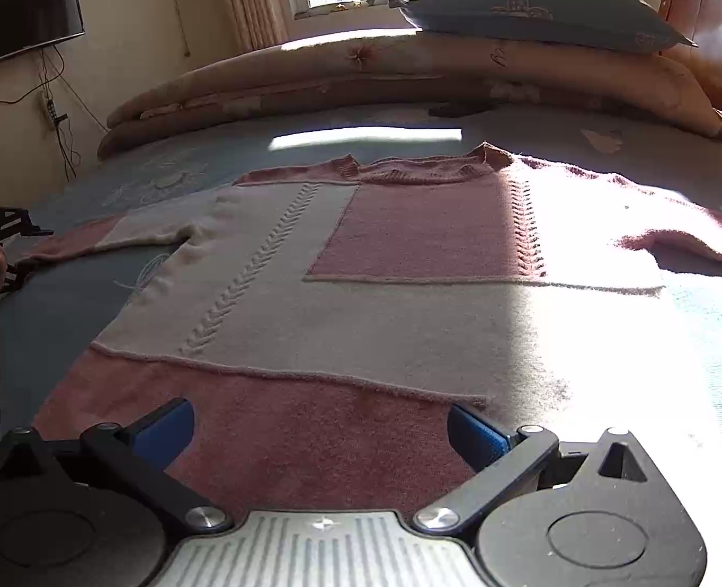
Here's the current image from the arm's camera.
Judging by eye, pixel x=167, y=39 is 1928 mm from the camera.
From the lens, pixel x=240, y=95 is about 1006 mm away.
Measured from the camera, pixel x=220, y=120 is 1045 mm away.
